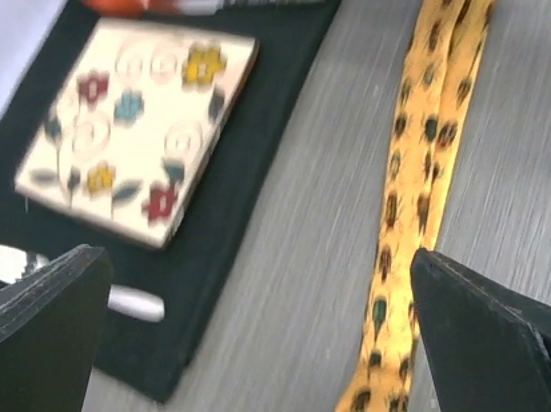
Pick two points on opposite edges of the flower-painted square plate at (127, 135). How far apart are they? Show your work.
True size ≈ 21.6 cm
Edge pixels: (88, 220), (176, 26)
Size in the image = √((176 − 88)² + (220 − 26)²) = 213 px
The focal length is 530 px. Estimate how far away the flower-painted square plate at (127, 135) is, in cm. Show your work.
Depth = focal length × true size ÷ size in the image = 530 × 21.6 ÷ 213 = 53.7 cm
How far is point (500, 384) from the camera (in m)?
0.094
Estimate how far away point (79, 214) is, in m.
0.486
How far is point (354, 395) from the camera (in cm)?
33.5
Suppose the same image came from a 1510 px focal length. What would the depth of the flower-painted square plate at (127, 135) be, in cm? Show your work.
Depth = focal length × true size ÷ size in the image = 1510 × 21.6 ÷ 213 = 153.1 cm
